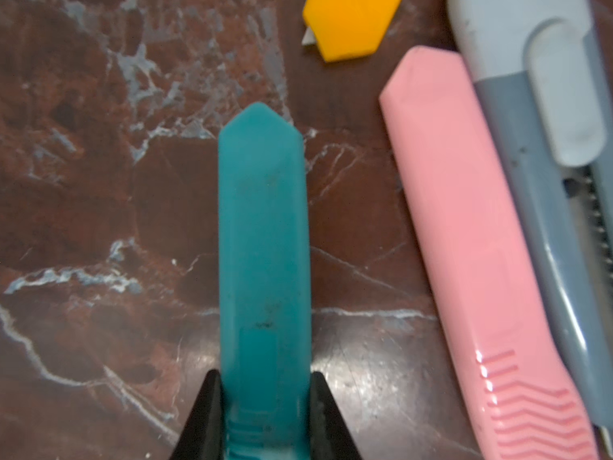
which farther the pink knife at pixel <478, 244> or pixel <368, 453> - pixel <368, 453>
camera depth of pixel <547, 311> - 97 mm
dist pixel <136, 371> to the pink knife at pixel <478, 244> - 129 mm
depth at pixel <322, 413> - 74 mm
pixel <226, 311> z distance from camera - 74 mm
